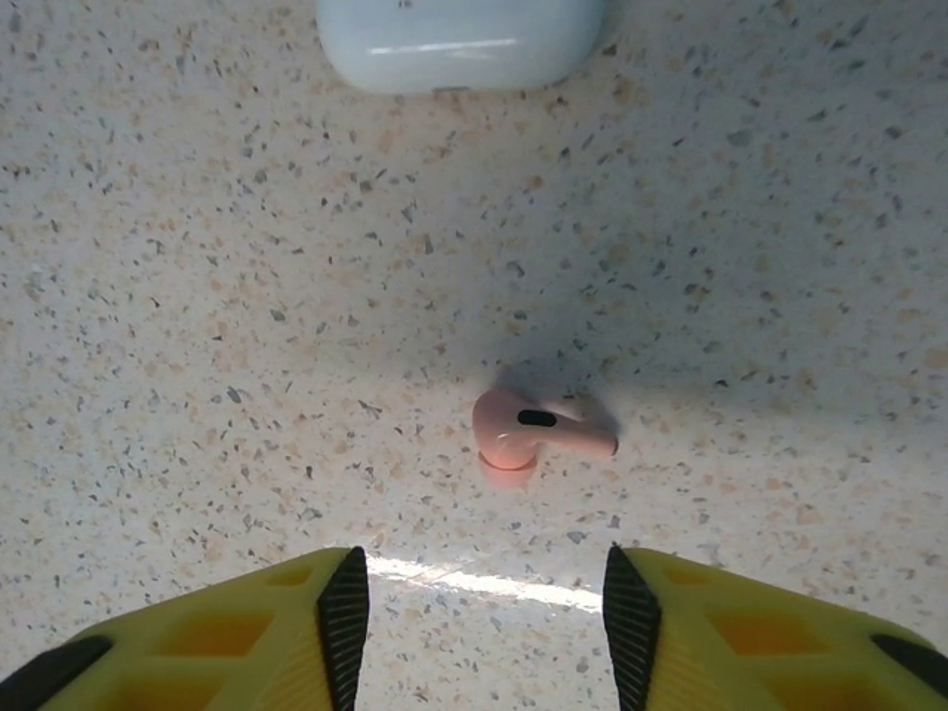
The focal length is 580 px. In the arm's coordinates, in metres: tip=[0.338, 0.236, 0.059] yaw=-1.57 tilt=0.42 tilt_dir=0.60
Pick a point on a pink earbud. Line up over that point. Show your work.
Pink earbud: at (533, 433)
Spot straight below the gripper: (532, 482)
Error right in the picture ≈ 0.001 m
Error up in the picture ≈ 0.015 m
Picture right, in the arm's axes = (cos(yaw), sin(yaw)) = (cos(-1.57), sin(-1.57)) = (0.001, -1.000)
Picture up, in the arm's axes = (-sin(yaw), cos(yaw)) = (1.000, 0.001)
Move = error right * picture right + error up * picture up = 0.001 * (0.001, -1.000) + 0.015 * (1.000, 0.001) = (0.015, -0.001) m
Goal = tip + move = (0.338, 0.236) + (0.015, -0.001) = (0.353, 0.235) m
Length of the move = sqrt(0.015^2 + (-0.001)^2) = 0.015 m
Already lined up (within 0.02 m)? 0.015 < 0.02, so yes
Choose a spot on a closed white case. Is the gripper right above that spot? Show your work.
Closed white case: at (461, 36)
Spot straight below the gripper: (532, 482)
Error right in the picture ≈ -0.010 m
Error up in the picture ≈ 0.094 m
Picture right, in the arm's axes = (cos(yaw), sin(yaw)) = (cos(-1.57), sin(-1.57)) = (0.001, -1.000)
Picture up, in the arm's axes = (-sin(yaw), cos(yaw)) = (1.000, 0.001)
Move = error right * picture right + error up * picture up = -0.010 * (0.001, -1.000) + 0.094 * (1.000, 0.001) = (0.094, 0.010) m
Goal = tip + move = (0.338, 0.236) + (0.094, 0.010) = (0.432, 0.246) m
Length of the move = sqrt(0.094^2 + 0.010^2) = 0.095 m
Lined up (within 0.02 m)? 0.095 >= 0.02, so no
